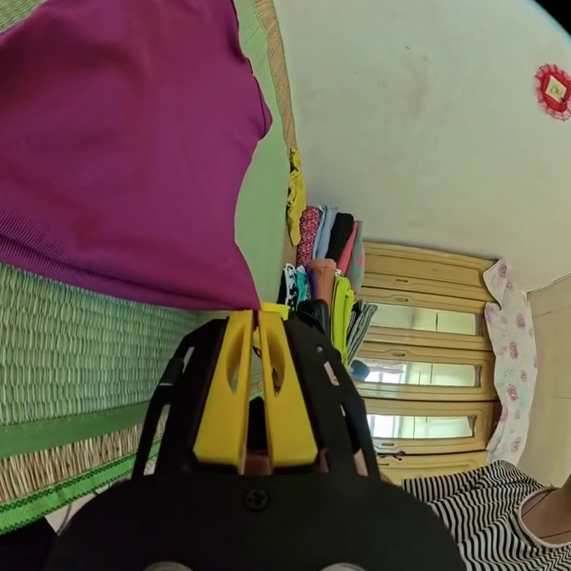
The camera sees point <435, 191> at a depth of 1226mm.
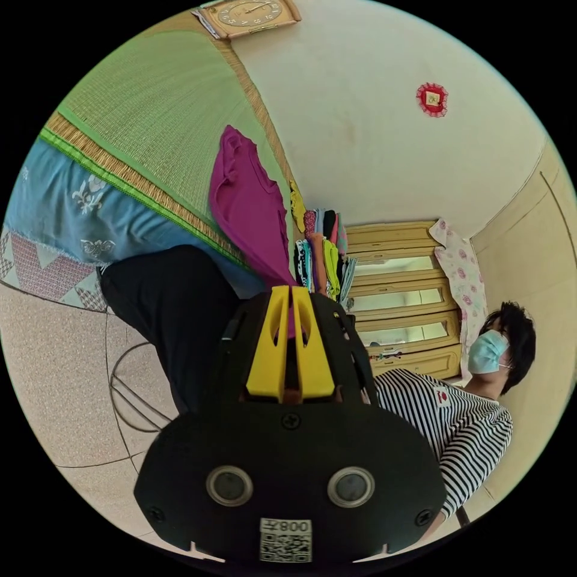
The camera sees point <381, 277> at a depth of 1765mm.
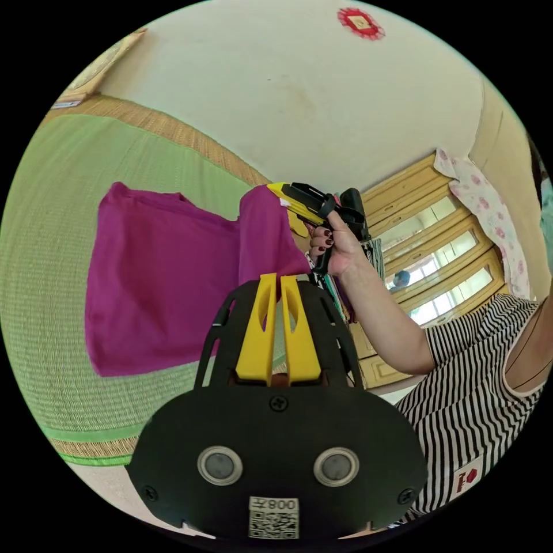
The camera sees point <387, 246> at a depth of 1359mm.
